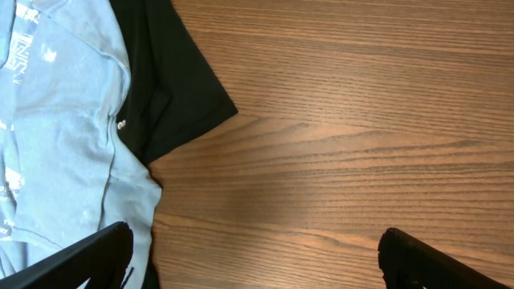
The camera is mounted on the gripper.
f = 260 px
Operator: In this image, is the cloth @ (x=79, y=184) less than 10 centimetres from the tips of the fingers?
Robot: No.
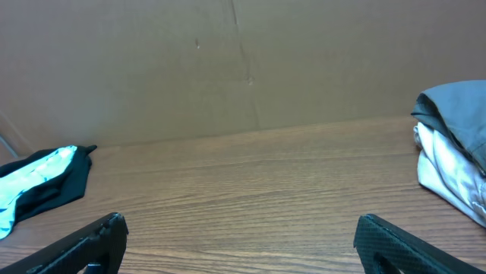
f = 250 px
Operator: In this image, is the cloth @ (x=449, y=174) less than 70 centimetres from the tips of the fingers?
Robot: Yes.
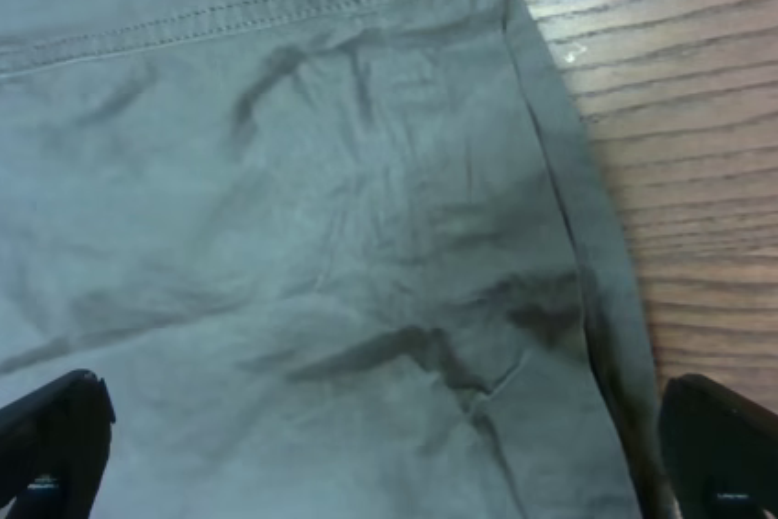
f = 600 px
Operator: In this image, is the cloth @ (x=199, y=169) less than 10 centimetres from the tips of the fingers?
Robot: No.
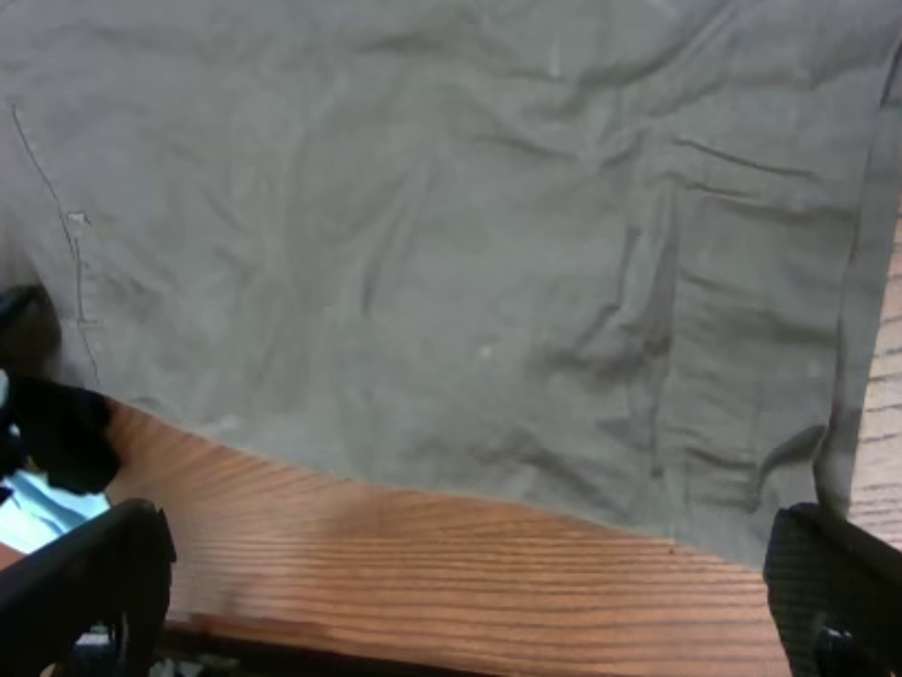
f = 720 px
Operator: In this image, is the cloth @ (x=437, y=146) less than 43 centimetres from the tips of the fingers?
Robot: Yes.
